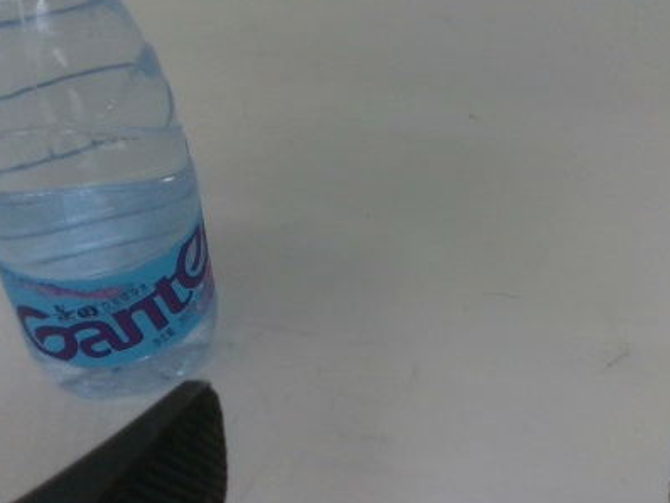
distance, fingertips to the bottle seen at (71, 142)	141 mm
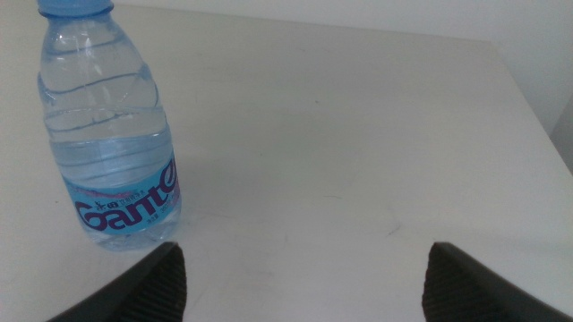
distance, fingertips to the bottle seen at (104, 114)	141 mm
